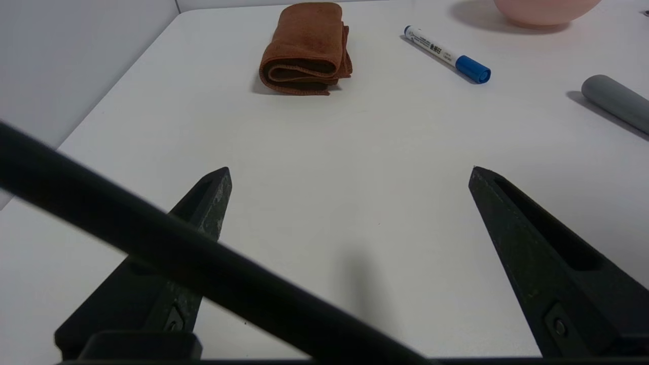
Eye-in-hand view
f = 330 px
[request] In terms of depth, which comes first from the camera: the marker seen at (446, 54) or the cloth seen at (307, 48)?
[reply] The cloth is nearer the lens.
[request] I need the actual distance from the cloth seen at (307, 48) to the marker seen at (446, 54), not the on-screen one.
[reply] roughly 6.5 inches
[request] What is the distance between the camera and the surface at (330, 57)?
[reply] It's roughly 12.3 inches from the lens.
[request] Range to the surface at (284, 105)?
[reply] Estimated at 12.9 inches.
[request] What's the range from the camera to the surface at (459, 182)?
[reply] Looks like 9.6 inches.
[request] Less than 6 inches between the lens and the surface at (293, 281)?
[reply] no
